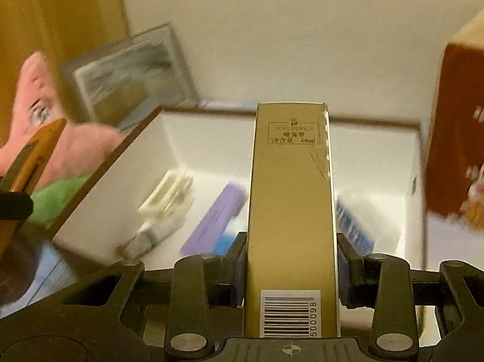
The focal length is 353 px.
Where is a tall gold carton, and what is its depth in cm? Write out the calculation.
Position in the image: (291, 208)
Edges: (248, 220), (334, 220)
Size in the image = 334 - 248 = 86 px
True size ≈ 3.2 cm
Distance = focal length * true size / size in the image = 353 * 3.2 / 86 = 13.1 cm
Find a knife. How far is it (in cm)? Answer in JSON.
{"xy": [33, 163], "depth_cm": 20.3}
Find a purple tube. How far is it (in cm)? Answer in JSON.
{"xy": [216, 219], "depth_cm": 42.0}
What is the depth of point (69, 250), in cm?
26.6
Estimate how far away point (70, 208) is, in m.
0.315
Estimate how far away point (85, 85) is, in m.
0.525
